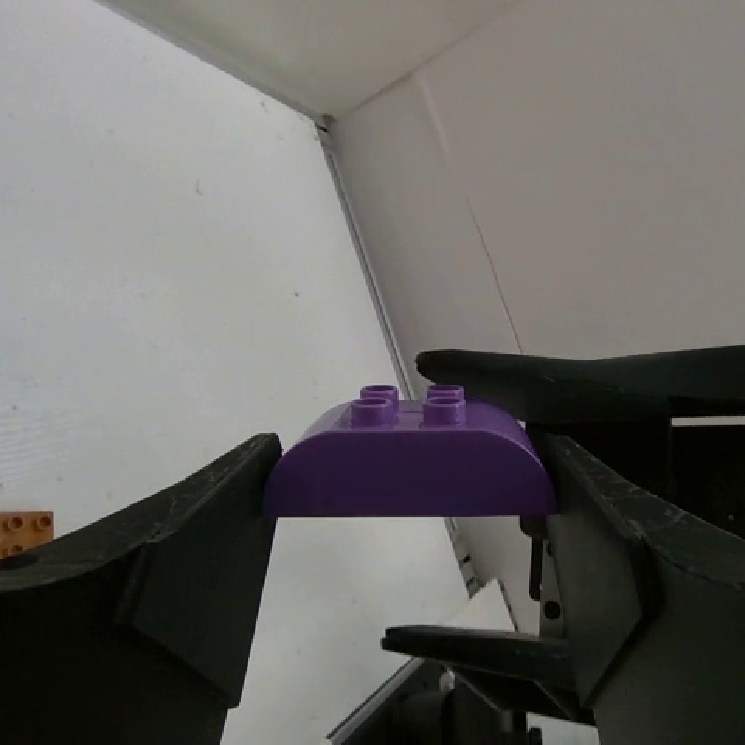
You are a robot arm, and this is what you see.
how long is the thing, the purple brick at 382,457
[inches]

2.0 in

